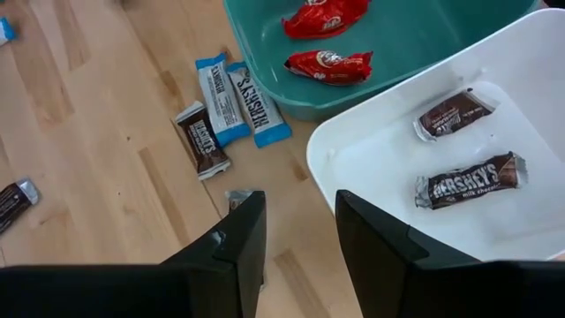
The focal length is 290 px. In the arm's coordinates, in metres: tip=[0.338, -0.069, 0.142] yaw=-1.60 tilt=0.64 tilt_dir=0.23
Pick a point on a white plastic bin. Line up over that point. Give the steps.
White plastic bin: pixel (530, 53)
Spot straight below the gripper: (325, 222)
Gap right in the image ~ 0.154 m
Gap up in the image ~ 0.118 m
Image right, in the arm's axes = (cos(yaw), sin(yaw)) = (cos(-1.60), sin(-1.60)) = (-0.029, -1.000)
Image up, in the arm's axes = (-sin(yaw), cos(yaw)) = (1.000, -0.029)
Move = gap right * image right + gap up * image up = 0.154 * (-0.029, -1.000) + 0.118 * (1.000, -0.029) = (0.114, -0.157) m
Target = tip + move = (0.338, -0.069) + (0.114, -0.157) = (0.452, -0.226) m
Length of the move = sqrt(0.114**2 + (-0.157)**2) = 0.194 m
Lined up to begin with (within 0.02 m)? 0.194 >= 0.02, so no
